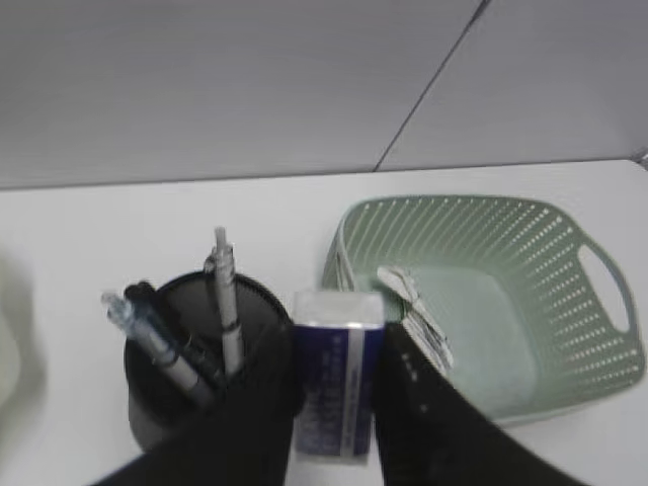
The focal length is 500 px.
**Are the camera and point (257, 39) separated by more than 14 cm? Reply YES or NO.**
YES

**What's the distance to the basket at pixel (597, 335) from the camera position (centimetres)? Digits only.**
36.7

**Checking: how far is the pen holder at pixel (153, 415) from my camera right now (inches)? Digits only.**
8.7

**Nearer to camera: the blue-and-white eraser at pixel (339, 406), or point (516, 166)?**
blue-and-white eraser at pixel (339, 406)

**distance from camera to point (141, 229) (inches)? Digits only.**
14.6

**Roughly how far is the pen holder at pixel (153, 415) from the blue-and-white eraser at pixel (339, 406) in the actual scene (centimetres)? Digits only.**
14.2

